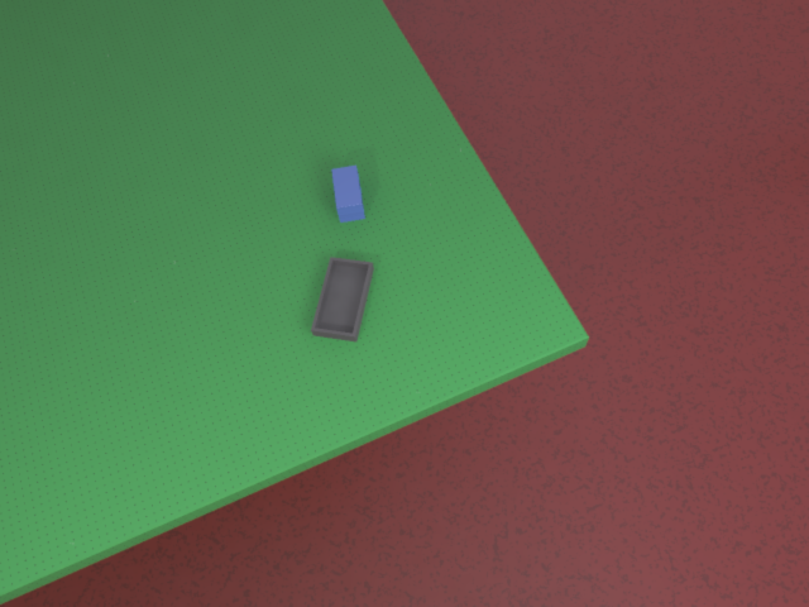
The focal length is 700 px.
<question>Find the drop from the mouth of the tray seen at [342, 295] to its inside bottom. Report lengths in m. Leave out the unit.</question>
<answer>0.011</answer>
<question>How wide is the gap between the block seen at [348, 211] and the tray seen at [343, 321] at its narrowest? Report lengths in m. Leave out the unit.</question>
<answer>0.057</answer>
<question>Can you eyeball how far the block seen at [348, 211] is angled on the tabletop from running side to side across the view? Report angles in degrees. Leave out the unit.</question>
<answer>82</answer>
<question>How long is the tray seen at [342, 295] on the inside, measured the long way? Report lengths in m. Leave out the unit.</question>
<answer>0.088</answer>
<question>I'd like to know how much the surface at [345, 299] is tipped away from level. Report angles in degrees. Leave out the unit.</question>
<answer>0</answer>
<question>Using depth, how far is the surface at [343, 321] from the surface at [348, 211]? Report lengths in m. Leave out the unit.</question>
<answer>0.138</answer>
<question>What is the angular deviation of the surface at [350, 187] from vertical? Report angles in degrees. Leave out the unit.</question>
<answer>90</answer>
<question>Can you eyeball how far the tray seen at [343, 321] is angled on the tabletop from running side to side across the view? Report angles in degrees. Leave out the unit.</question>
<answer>79</answer>
